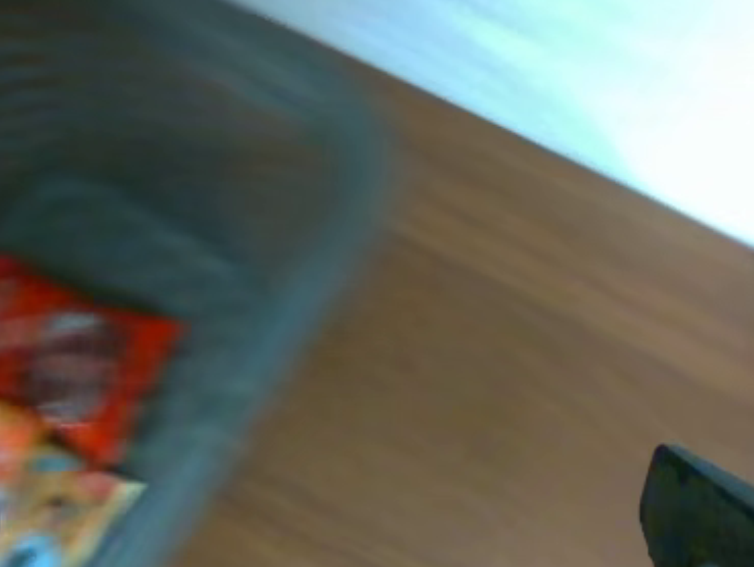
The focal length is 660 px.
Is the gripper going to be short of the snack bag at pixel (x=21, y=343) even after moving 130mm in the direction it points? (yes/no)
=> yes
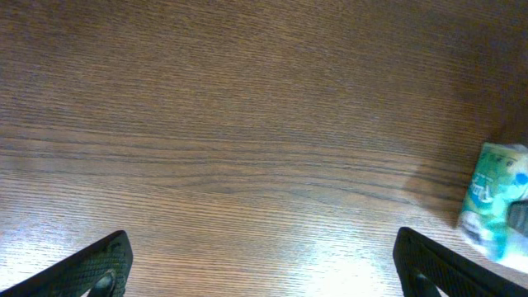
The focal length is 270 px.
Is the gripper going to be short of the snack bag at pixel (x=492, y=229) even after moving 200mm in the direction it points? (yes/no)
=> no
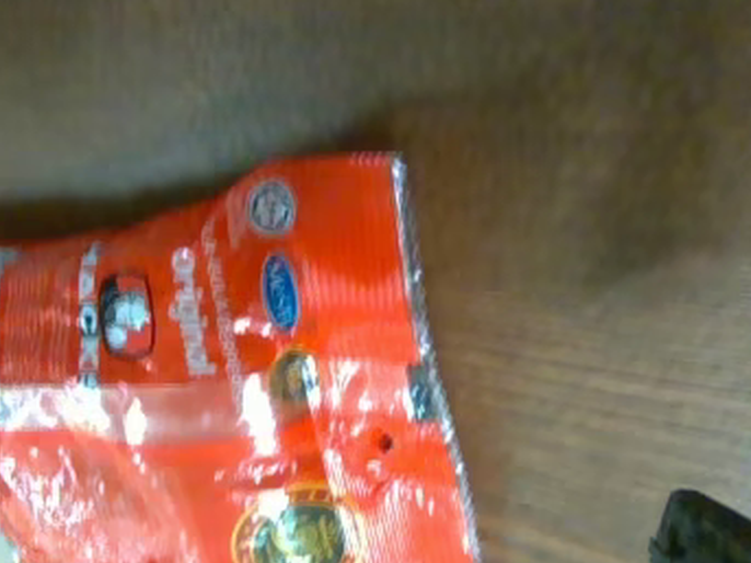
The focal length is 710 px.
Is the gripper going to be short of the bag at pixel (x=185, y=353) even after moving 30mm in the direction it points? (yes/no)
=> yes
